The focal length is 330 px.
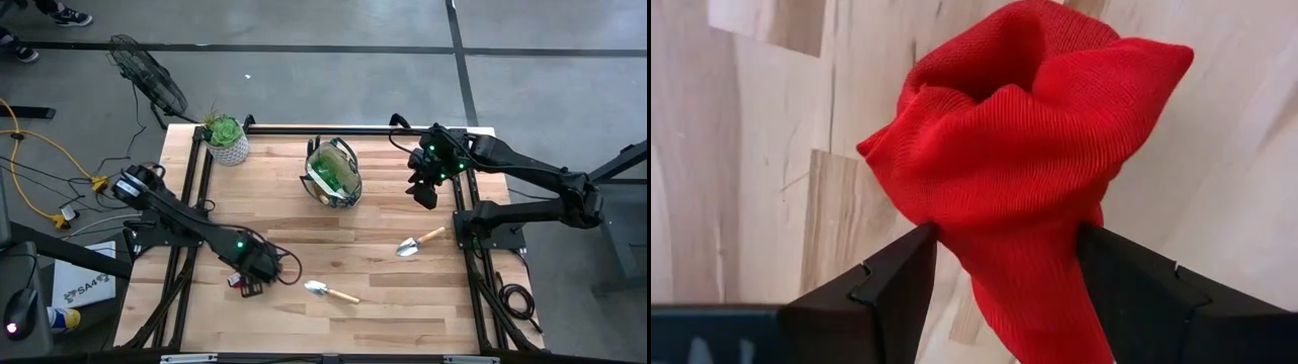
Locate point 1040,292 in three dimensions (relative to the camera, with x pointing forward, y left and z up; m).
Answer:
(0.105, -0.021, -0.035)

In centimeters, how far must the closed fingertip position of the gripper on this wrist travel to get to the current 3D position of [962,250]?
1.5

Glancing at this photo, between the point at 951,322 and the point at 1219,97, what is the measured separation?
0.179m

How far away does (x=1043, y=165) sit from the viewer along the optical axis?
9.0 cm

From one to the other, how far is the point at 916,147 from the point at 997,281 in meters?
0.050

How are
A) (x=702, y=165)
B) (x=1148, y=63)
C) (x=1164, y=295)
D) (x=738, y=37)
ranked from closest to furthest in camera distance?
(x=1164, y=295), (x=1148, y=63), (x=738, y=37), (x=702, y=165)

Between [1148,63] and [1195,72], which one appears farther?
[1195,72]

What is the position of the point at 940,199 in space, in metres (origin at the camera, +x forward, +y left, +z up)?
(0.102, 0.011, -0.004)

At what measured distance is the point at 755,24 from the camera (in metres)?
0.132

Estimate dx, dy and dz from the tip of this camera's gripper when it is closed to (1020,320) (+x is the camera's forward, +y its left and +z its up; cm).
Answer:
(0.1, -0.5, -2.7)

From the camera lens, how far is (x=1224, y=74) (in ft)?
0.462

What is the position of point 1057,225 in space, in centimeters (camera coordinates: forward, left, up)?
(9.8, -2.4, -1.2)

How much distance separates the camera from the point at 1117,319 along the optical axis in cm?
8.0

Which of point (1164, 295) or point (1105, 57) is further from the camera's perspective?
point (1105, 57)

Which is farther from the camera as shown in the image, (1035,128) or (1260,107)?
(1260,107)

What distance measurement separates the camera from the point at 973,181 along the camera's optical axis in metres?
0.097

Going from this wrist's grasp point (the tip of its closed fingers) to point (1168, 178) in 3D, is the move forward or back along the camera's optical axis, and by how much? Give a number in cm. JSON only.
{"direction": "forward", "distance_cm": 5.0}

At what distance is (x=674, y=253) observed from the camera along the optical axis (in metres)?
0.173

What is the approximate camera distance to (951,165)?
0.097m

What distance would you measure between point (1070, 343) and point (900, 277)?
75 millimetres

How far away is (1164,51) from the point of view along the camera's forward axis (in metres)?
0.086

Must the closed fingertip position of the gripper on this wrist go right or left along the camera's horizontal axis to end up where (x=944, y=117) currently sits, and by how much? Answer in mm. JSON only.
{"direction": "left", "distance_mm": 19}

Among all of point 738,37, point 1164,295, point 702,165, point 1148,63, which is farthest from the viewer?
point 702,165

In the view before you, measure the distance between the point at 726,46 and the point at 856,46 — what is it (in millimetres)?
54

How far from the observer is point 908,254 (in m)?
0.078

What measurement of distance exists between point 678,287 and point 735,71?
0.131 metres

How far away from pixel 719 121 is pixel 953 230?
125 mm
